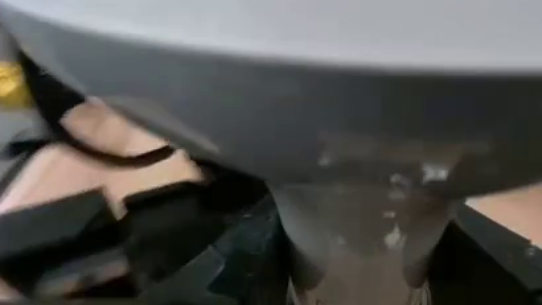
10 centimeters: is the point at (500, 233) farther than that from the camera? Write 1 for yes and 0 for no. 0
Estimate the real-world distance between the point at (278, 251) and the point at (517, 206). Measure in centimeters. 34.6 centimeters
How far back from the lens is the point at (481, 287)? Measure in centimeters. 7.1 centimeters
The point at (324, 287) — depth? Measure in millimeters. 86 millimeters
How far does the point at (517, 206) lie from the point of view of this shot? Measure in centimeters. 35.4 centimeters
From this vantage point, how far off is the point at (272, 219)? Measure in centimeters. 8.7 centimeters
